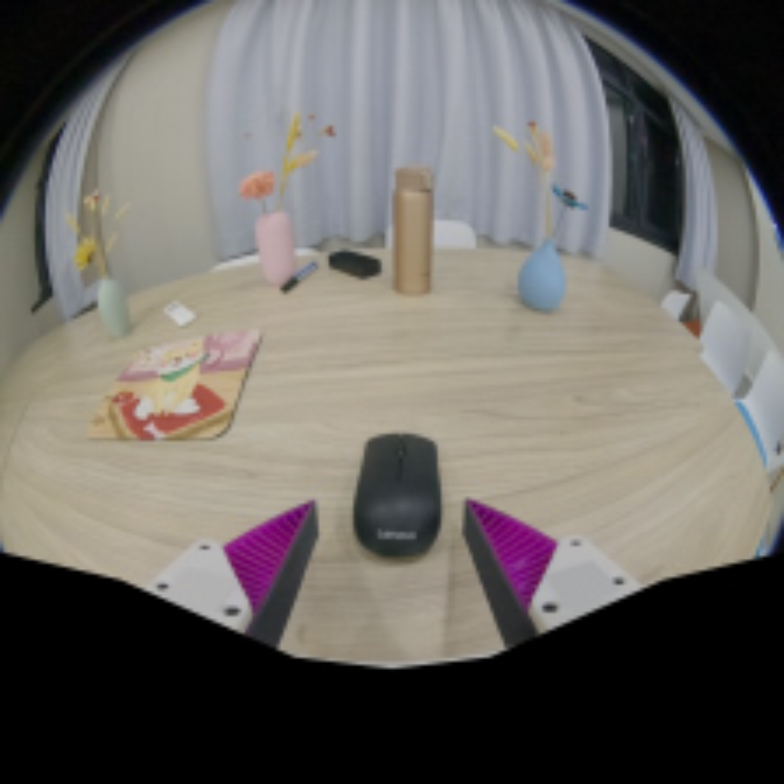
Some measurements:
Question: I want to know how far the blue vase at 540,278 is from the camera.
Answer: 42.2cm

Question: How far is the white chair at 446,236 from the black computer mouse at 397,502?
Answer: 111.3cm

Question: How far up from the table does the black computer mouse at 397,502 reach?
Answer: 3.5cm

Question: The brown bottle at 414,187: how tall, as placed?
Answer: 20.2cm

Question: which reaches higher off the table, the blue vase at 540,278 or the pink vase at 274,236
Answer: the pink vase

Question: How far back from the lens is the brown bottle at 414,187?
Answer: 38.0cm

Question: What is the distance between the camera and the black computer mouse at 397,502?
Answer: 18.2cm

